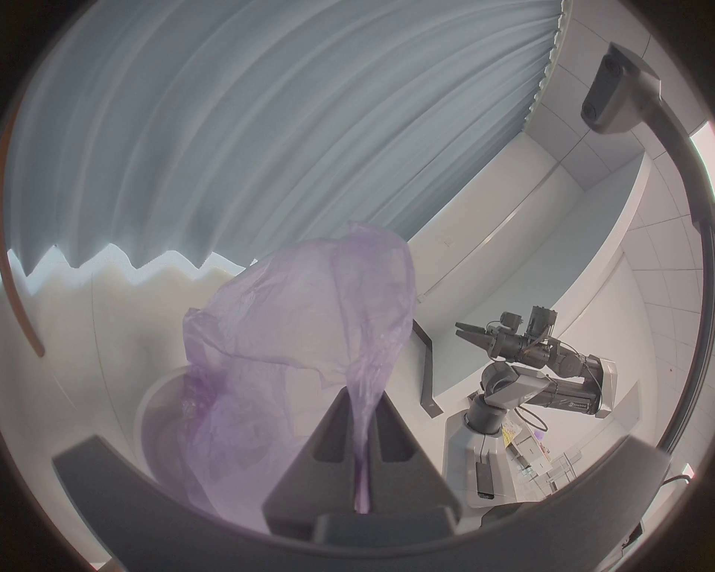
Ranking pixel <314, 147> and pixel <414, 145> by depth, the farther comes out as pixel <414, 145>.
Pixel <232, 162> is at a depth of 17 inches.
Looking at pixel <430, 171> and pixel <328, 188>, the camera sits closer to pixel <328, 188>.
The distance between the lens and pixel <238, 223> is 26 inches.
